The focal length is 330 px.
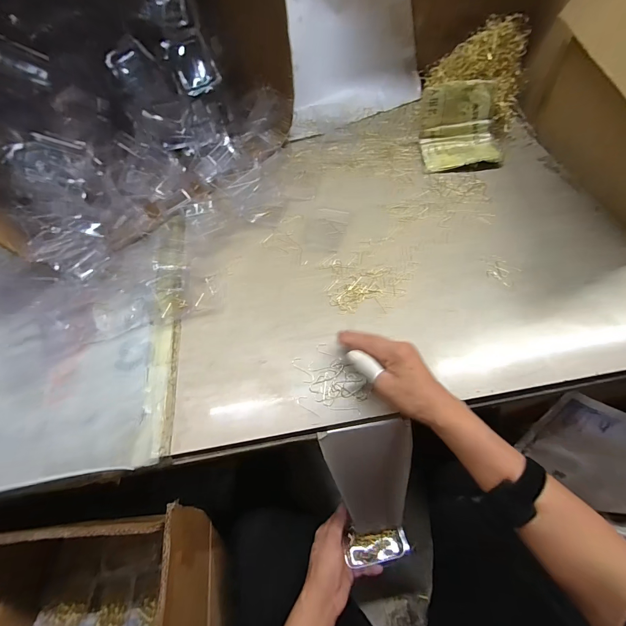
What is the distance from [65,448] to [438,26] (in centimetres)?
113.8

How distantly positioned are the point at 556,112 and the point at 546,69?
94 millimetres

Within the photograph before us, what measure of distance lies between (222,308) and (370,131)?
541mm

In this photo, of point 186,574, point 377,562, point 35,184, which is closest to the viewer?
point 186,574

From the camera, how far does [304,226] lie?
23.62 inches

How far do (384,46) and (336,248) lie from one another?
0.548 meters

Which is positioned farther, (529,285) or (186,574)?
(529,285)

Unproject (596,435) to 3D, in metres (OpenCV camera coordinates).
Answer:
(0.631, 0.273, 0.744)

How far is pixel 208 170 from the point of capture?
2.187 ft

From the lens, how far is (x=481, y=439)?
0.335 m

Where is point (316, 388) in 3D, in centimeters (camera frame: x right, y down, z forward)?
(0.5, 10.0, 44.3)

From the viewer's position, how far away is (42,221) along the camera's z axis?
20.37 inches

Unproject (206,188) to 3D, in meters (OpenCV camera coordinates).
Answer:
(-0.211, -0.246, 0.661)

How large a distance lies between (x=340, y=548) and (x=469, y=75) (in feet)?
2.823

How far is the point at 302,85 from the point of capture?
0.799m

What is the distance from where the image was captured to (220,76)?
2.235 ft

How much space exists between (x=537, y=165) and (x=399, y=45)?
421 millimetres

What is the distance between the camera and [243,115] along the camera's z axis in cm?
72.0

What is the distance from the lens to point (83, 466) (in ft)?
1.363

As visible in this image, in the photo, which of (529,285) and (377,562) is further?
(529,285)

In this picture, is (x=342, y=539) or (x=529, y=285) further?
(x=529, y=285)

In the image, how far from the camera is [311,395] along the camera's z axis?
1.440ft

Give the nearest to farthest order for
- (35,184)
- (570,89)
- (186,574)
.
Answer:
(186,574), (35,184), (570,89)
